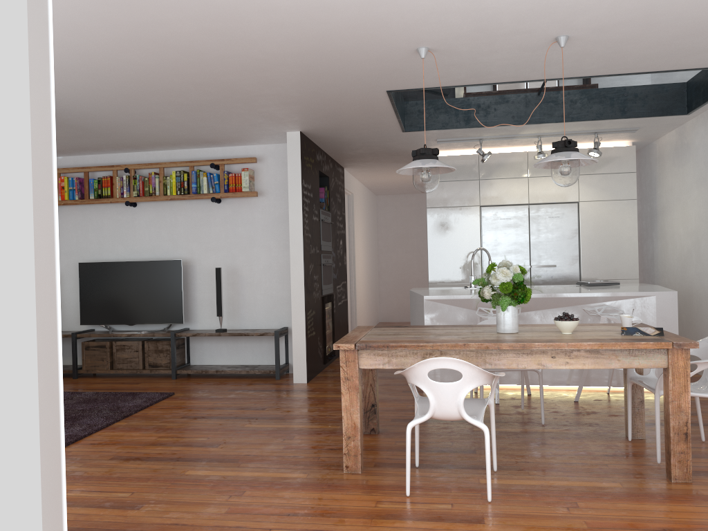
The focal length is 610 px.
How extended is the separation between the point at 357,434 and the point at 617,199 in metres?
5.00

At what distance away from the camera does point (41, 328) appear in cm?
168

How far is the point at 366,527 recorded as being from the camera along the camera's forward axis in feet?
8.98

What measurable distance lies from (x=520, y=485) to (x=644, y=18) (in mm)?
2649

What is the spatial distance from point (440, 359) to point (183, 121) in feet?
12.0

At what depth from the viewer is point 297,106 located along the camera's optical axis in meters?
5.12

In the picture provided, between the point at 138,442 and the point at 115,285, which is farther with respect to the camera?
the point at 115,285

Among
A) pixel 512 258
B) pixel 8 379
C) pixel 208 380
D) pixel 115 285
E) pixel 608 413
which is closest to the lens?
pixel 8 379

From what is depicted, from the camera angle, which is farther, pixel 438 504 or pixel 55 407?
pixel 438 504

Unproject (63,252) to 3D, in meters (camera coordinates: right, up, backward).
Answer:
(-3.36, 0.16, -7.11)

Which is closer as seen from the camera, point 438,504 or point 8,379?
point 8,379

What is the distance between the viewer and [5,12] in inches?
65.6

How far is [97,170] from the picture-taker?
22.5ft

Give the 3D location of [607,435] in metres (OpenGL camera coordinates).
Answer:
(1.68, -1.12, -4.05)

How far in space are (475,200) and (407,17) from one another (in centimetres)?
419

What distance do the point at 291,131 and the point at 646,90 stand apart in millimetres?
3439

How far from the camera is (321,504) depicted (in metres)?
3.02

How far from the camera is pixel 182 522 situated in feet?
9.34

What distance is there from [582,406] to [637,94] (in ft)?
10.0

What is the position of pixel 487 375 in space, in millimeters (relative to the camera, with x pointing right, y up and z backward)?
(665, -548, -3048)

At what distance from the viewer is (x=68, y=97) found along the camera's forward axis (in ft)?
15.3

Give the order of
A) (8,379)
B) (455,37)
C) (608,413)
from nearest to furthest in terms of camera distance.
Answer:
(8,379) < (455,37) < (608,413)

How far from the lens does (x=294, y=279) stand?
611cm
